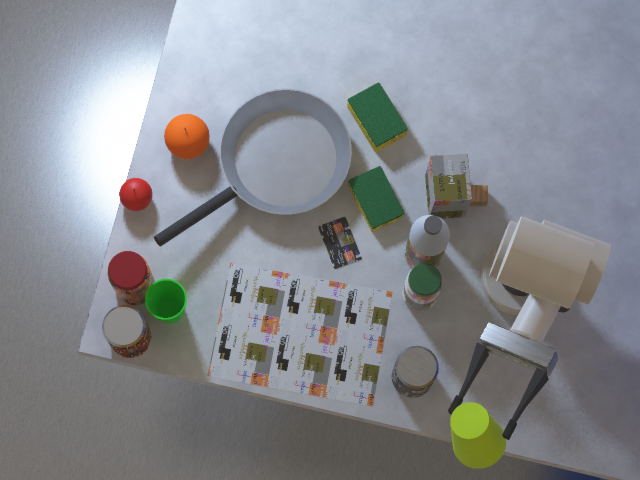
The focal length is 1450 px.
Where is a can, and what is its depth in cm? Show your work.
Position in the image: (126, 331)
Edge pixels: (109, 343), (144, 319)
Apparent size = sqrt((144 - 109)^2 + (343 - 319)^2) = 42 px
Real size: about 7.1 cm
Distance from the camera = focal length * real size / apparent size = 1450 * 7.1 / 42 = 245.1 cm
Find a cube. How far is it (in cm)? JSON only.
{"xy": [479, 195], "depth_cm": 262.6}
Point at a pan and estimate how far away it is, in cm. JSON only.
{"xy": [278, 156], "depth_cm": 266.9}
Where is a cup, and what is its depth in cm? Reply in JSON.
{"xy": [166, 300], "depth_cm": 259.8}
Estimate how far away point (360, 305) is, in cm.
260.4
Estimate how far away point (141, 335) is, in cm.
247.6
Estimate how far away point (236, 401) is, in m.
3.338
